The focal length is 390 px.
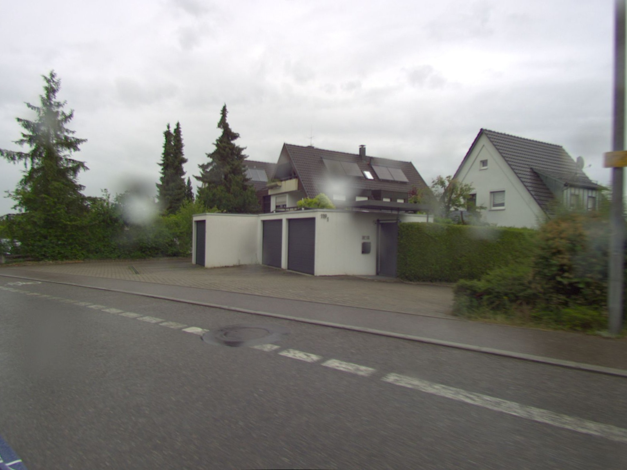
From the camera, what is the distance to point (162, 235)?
23333 mm

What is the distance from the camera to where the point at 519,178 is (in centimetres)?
2436

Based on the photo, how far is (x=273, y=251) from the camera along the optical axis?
717 inches

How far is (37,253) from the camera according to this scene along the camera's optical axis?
20.7 metres

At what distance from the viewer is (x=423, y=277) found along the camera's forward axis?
47.9ft

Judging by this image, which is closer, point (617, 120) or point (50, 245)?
point (617, 120)

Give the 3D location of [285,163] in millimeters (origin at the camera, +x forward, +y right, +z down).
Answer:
(36609, -2679, -6535)

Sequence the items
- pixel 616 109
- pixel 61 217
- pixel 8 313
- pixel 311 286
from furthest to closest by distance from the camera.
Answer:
pixel 61 217 > pixel 311 286 > pixel 8 313 > pixel 616 109

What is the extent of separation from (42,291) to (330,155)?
31369mm

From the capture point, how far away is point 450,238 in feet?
48.9

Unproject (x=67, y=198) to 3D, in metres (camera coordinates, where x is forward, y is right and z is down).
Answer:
(20.40, -13.26, -1.92)

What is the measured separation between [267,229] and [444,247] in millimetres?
8325

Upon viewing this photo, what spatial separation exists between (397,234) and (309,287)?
5640 millimetres

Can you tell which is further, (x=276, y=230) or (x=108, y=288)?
(x=276, y=230)

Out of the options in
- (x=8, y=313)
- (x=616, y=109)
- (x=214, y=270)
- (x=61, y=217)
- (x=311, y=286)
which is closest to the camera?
(x=616, y=109)

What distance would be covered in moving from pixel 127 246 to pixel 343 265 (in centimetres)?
1481

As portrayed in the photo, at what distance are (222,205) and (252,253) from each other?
10395mm

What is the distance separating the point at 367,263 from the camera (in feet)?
50.9

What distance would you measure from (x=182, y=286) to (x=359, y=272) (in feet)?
23.2

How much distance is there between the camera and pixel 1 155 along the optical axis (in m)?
20.5

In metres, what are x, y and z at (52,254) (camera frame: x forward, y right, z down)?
(20.69, -14.32, 1.05)

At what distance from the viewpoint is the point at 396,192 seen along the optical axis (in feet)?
124
